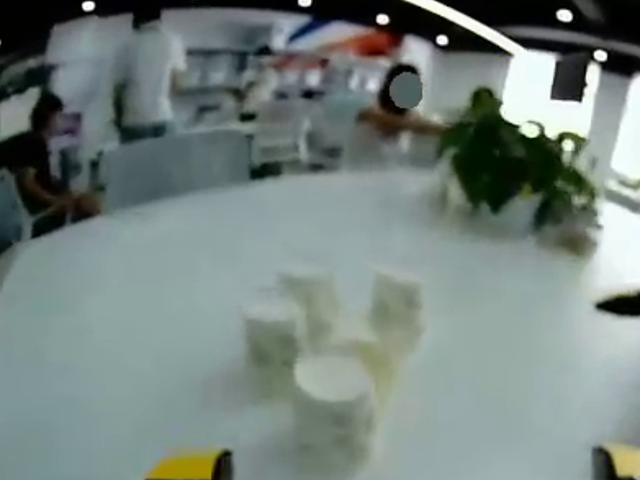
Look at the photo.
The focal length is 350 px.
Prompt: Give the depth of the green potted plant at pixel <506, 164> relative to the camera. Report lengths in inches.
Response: ~24.9 in

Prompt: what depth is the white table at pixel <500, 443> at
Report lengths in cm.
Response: ~23.1 cm

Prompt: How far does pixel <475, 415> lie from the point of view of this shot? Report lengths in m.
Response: ~0.265 m

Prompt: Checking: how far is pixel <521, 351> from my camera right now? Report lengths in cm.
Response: ~34.6 cm

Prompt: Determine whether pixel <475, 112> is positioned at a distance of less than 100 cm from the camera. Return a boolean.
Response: true

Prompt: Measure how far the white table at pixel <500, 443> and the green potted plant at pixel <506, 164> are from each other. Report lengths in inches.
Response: ~22.5 in

